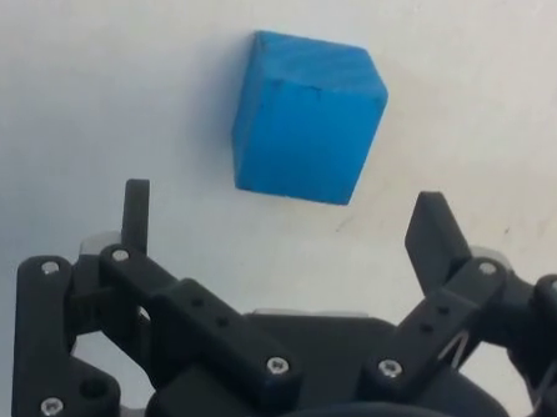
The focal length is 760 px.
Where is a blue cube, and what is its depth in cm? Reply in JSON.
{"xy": [315, 95], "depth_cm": 29.1}
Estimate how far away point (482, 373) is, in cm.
45.1
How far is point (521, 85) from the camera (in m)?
0.34
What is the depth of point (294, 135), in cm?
30.0
